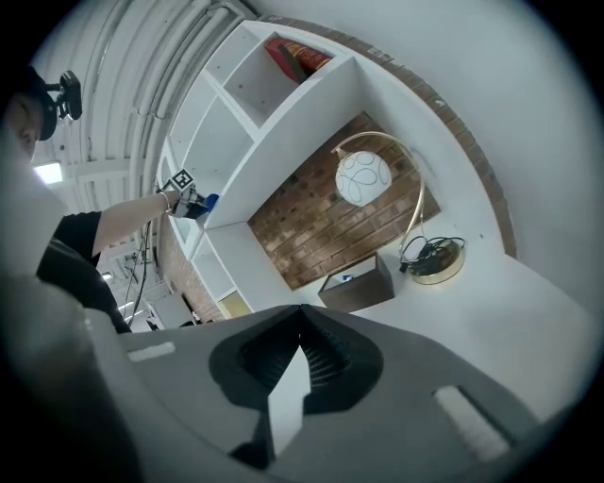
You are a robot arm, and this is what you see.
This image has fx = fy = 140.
1. what depth is the point at (407, 201) at
In millimeters, please.
443 millimeters
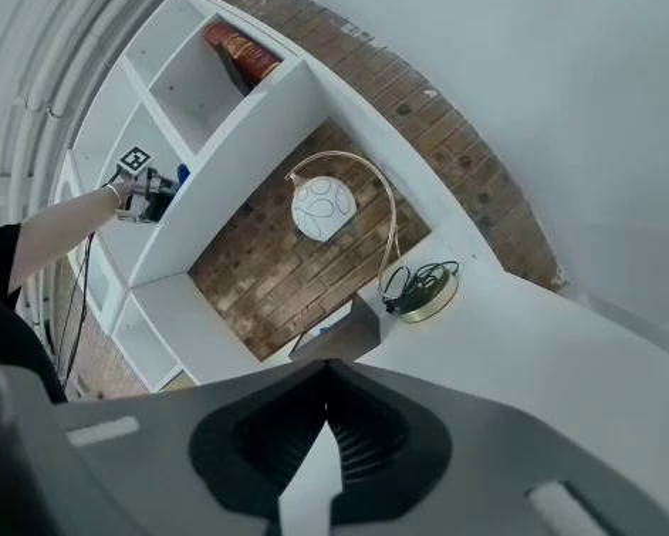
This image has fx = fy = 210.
2. what depth is the point at (175, 91) at
In millimeters, please.
388 millimeters
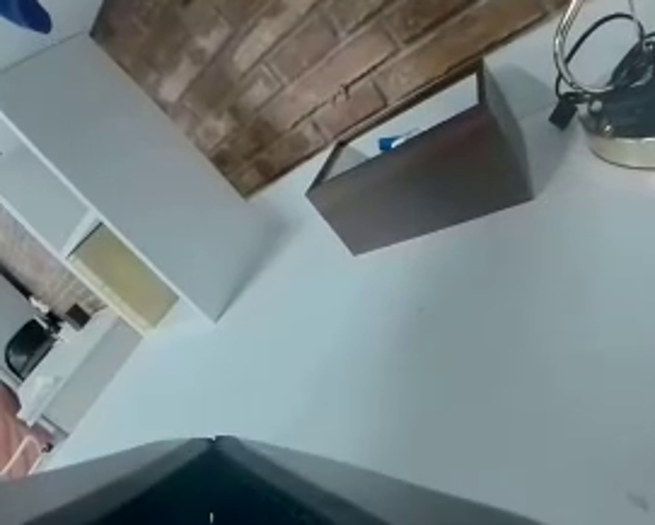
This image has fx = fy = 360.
3. what depth is the point at (356, 110) at
In millimeters, please.
563 millimeters
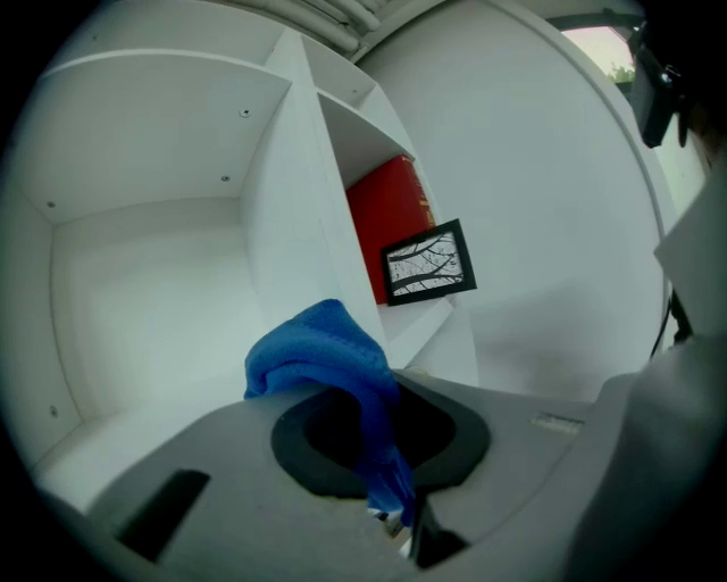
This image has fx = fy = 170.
4. what depth is the point at (489, 186) at
In millimeters, please.
338 millimeters
